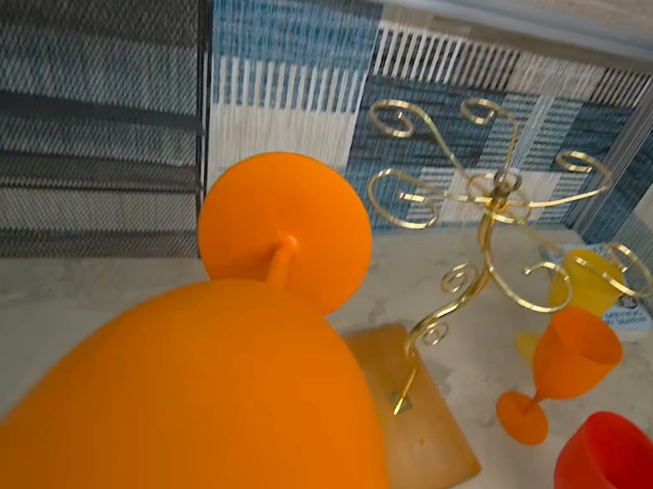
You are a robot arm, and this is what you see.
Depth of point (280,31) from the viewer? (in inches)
Close to 23.9 inches.
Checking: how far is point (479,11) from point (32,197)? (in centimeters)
approx 58.4 centimeters
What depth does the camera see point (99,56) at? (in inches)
22.6 inches.
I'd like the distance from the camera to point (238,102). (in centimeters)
Somewhere near 65.1 centimeters.
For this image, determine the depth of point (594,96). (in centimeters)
Estimated at 81.6 centimeters.
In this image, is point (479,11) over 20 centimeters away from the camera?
yes
